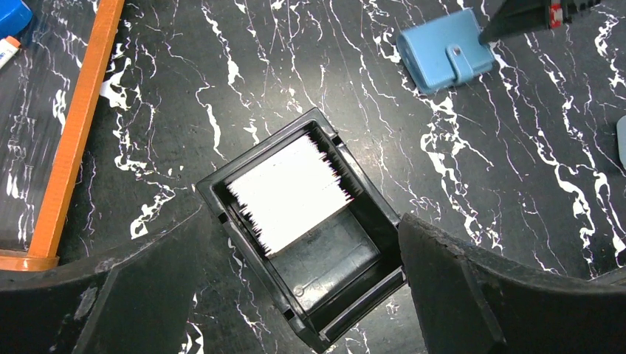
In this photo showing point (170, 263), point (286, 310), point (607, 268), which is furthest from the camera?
point (607, 268)

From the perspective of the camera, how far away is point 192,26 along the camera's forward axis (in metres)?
0.354

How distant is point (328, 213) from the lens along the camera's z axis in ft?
0.914

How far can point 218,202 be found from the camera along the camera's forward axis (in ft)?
0.811

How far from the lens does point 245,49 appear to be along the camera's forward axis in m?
0.357

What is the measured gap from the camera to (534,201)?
14.43 inches

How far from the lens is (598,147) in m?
0.389

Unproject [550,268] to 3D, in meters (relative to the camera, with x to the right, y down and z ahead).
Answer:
(0.273, 0.100, 0.354)

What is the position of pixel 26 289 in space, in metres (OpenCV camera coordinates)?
(-0.048, 0.019, 0.054)

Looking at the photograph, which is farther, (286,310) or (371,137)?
(371,137)

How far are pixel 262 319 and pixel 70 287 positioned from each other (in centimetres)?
27.3

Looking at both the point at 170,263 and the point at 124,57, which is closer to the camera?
the point at 170,263

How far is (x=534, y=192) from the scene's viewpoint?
1.208ft

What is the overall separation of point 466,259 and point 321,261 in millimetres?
247

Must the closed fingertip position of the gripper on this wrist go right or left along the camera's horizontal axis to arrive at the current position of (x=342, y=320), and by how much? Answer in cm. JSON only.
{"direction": "right", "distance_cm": 3.3}

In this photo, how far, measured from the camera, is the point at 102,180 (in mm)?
315

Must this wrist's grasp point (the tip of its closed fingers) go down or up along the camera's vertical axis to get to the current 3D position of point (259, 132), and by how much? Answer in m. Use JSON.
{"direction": "up", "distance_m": 0.069}

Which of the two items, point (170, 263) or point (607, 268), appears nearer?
point (170, 263)

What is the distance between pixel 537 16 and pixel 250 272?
38.9 centimetres

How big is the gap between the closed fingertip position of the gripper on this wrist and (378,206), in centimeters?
12.8

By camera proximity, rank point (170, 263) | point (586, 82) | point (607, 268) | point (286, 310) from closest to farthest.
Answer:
point (170, 263) < point (286, 310) < point (607, 268) < point (586, 82)

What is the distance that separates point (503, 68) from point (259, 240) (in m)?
0.363

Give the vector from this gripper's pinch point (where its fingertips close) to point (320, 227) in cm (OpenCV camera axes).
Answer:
(1.6, 3.1, 18.2)

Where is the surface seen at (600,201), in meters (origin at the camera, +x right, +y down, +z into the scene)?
(0.350, 0.026, 0.376)

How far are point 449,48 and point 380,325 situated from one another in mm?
316

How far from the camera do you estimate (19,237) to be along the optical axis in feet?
0.969

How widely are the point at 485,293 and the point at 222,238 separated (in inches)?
10.86
